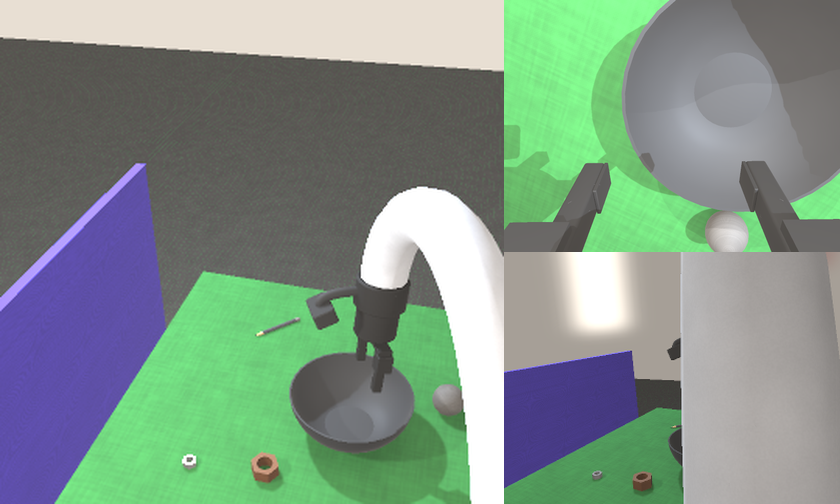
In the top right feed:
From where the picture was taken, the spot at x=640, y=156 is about 0.219 m away.
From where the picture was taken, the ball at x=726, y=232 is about 0.273 m away.
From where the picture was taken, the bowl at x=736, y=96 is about 0.259 m away.
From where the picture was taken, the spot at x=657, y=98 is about 0.245 m away.
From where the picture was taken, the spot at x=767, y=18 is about 0.213 m away.
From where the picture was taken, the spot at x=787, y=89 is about 0.247 m away.
